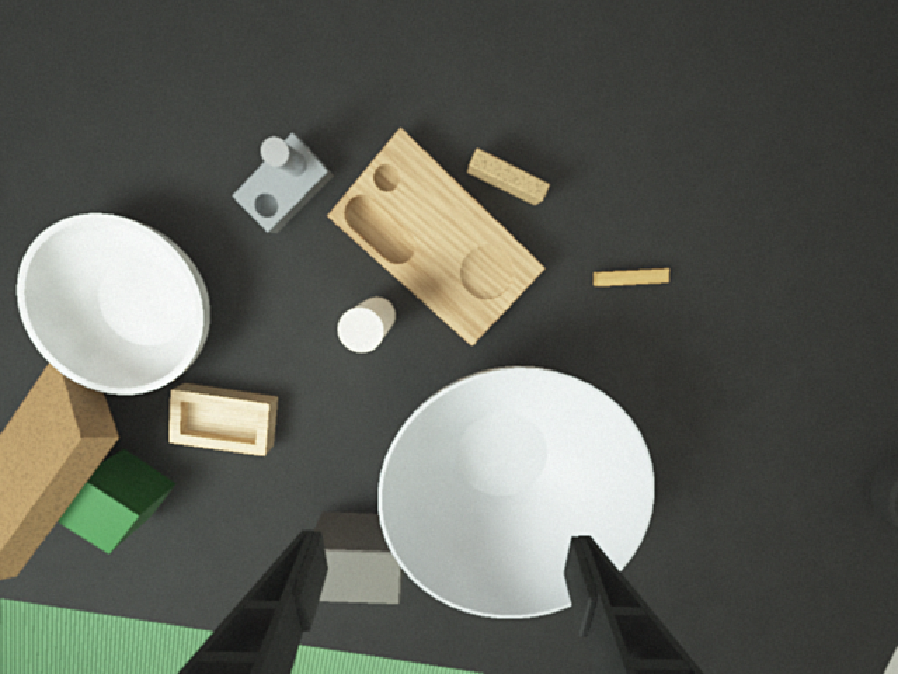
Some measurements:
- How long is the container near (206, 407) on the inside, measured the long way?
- 0.069 metres
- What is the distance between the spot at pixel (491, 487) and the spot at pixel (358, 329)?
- 0.216 metres
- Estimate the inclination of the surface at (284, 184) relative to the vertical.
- 90 deg
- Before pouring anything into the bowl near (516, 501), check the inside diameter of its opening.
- 0.212 metres
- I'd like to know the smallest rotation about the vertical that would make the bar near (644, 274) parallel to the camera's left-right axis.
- 3 deg
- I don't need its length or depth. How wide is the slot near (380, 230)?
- 0.031 metres
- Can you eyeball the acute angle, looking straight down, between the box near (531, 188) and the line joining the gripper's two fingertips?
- 24 deg
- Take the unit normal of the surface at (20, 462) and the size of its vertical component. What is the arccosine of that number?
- 36 deg
